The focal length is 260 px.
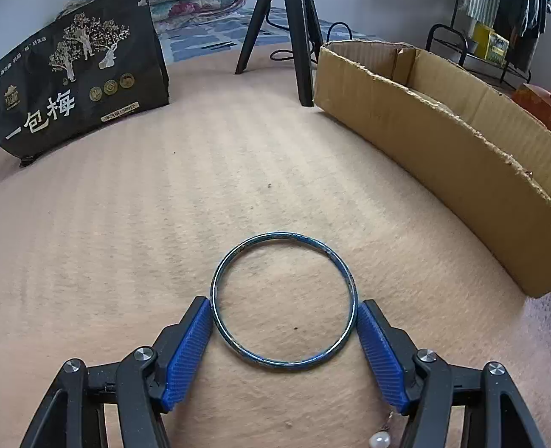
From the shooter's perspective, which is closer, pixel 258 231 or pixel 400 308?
pixel 400 308

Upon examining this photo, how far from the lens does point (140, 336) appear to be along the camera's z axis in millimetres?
106

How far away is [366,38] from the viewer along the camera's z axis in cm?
53.4

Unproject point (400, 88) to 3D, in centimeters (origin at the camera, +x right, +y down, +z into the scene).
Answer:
(7.5, -8.3, 13.1)

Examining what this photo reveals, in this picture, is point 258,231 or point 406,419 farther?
point 258,231

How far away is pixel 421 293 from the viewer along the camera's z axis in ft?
0.387

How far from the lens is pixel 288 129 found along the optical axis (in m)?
0.206

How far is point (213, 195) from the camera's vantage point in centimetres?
16.0

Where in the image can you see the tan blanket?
[153,230]

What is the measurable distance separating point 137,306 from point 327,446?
112 millimetres

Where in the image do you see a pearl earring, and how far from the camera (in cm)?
[377,440], 7.4 cm

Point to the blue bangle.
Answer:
(283, 298)

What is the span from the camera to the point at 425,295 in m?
0.117

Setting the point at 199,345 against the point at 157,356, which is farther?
the point at 199,345

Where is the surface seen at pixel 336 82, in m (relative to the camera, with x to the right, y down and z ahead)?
(0.048, -0.113, 0.183)

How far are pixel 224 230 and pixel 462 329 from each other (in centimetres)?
14.3

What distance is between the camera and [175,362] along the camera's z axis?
0.229 ft

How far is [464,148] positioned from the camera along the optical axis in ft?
0.378

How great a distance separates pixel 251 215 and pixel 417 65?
0.941 ft

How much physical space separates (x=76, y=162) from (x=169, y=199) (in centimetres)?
13.9
